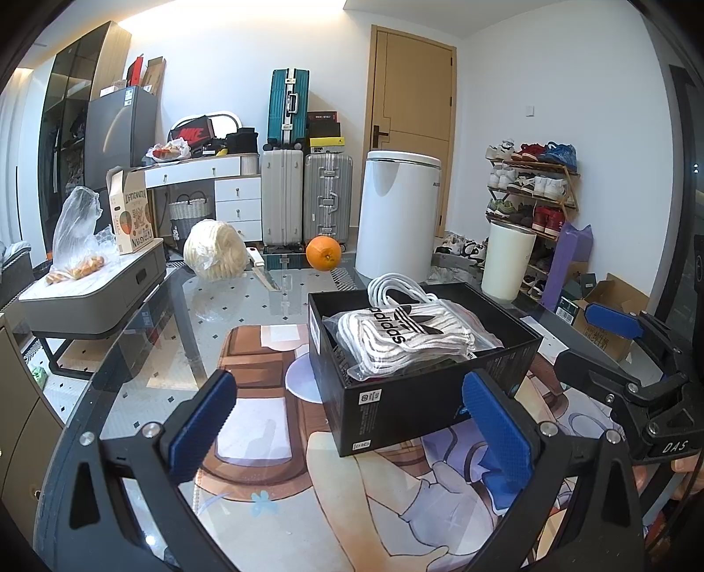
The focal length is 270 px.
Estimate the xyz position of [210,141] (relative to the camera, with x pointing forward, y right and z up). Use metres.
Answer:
(1.630, -1.077, 1.150)

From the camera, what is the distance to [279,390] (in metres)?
0.221

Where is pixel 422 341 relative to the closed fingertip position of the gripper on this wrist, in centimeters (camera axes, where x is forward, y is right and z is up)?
(3.6, 4.6, 0.4)

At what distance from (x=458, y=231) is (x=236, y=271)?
2.458 metres

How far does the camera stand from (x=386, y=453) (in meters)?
0.170

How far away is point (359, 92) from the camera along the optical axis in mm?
1901

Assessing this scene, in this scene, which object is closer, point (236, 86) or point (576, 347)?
point (576, 347)

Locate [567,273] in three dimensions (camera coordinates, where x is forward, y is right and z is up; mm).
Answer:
(1107, 1161, 104)

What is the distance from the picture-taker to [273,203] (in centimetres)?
177.8

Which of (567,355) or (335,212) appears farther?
(335,212)

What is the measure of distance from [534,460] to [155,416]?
0.254 m

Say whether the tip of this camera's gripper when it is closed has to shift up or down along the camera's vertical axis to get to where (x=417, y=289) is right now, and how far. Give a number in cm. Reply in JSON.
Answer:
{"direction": "up", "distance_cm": 3.8}

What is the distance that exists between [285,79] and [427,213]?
69.60 inches

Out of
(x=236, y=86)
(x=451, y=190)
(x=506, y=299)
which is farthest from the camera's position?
(x=451, y=190)

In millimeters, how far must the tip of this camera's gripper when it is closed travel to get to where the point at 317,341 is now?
78

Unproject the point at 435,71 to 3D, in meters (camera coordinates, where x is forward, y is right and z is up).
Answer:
(1.895, 0.829, 2.173)

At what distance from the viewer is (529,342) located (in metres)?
0.179

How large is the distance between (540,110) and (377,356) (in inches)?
85.79

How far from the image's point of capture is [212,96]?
161.2cm

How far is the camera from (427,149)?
90.22 inches

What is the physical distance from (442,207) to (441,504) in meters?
2.800

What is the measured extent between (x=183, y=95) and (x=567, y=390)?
2796mm

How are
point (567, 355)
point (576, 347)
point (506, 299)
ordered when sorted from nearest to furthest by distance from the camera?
point (567, 355), point (576, 347), point (506, 299)

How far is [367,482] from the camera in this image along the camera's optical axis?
147 millimetres

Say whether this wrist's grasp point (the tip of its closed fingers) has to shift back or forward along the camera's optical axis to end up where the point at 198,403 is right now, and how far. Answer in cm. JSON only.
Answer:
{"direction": "back", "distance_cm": 5.9}

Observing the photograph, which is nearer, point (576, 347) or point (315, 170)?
point (576, 347)

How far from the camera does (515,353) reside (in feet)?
0.578
